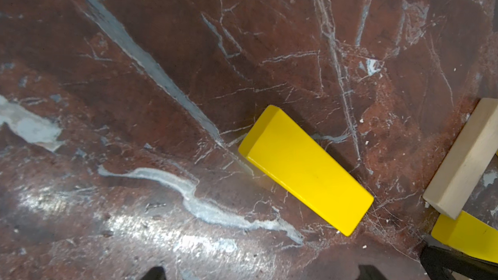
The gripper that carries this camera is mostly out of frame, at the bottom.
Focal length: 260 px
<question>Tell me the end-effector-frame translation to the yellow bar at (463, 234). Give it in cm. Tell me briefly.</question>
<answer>Move the gripper 16.5cm right, 8.0cm down and 9.4cm forward.</answer>
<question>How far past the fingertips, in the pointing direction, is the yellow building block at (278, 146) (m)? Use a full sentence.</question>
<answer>Moving straight along its axis, the tool tip reaches the level of the yellow building block at (278, 146) after 0.057m.</answer>
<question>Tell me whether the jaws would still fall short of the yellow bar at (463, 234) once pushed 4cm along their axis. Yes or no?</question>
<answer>Yes</answer>
